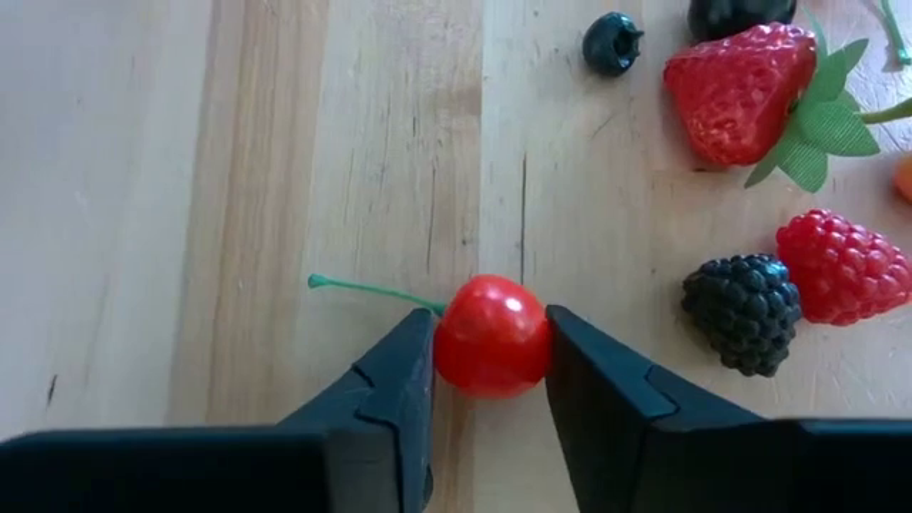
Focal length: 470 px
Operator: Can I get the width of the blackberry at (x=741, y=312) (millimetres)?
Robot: Just about 21 millimetres.
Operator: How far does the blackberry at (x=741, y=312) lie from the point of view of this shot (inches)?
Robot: Roughly 3.9 inches.
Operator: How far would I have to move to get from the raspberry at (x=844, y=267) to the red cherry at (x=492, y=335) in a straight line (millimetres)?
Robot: Roughly 79 millimetres.
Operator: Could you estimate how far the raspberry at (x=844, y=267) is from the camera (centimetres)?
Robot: It's roughly 10.0 centimetres from the lens.
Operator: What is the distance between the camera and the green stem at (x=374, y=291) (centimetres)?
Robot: 11.4 centimetres.
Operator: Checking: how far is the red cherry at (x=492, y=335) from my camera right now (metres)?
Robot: It's 0.095 metres away.
